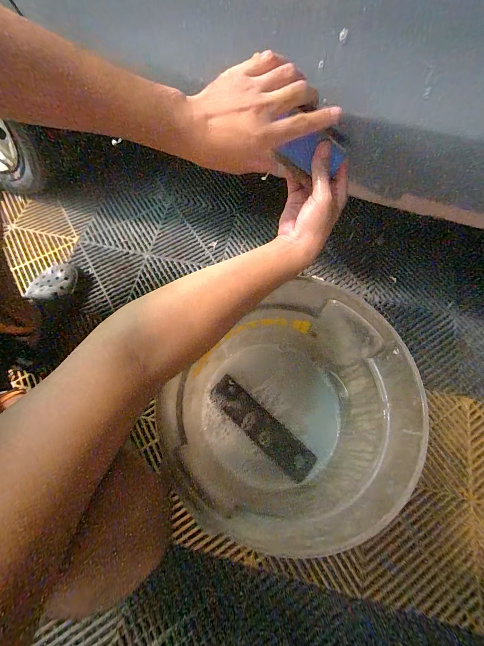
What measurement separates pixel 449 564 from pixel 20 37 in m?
0.830

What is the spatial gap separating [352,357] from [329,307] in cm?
9.8

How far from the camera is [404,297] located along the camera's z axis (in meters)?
0.686

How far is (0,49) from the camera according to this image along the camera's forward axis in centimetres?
21.3

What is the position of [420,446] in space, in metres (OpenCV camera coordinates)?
(0.191, 0.132, 0.299)

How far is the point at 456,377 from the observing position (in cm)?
60.5

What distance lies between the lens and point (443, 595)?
42.7 cm

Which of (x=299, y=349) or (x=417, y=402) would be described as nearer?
(x=417, y=402)

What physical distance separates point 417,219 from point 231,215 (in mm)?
484

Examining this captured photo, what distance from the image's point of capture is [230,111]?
0.929ft

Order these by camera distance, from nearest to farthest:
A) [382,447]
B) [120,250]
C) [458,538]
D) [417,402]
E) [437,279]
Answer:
[417,402]
[382,447]
[458,538]
[437,279]
[120,250]

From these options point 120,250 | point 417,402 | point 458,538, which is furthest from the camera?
point 120,250

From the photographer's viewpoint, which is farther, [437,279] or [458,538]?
[437,279]

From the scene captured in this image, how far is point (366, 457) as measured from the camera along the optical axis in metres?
0.382

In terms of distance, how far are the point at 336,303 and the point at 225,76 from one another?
0.957 ft

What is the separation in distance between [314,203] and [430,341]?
1.635ft

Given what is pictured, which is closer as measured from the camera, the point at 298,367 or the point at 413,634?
the point at 413,634

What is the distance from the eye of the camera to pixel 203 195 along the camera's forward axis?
82.1cm

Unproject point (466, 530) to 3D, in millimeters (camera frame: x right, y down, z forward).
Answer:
(387, 358, 482)

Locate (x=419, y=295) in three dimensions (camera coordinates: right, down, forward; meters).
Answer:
(0.434, -0.069, 0.684)

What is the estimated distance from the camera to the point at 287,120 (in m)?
0.291

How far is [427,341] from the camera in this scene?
645 mm

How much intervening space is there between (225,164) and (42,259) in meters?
0.643
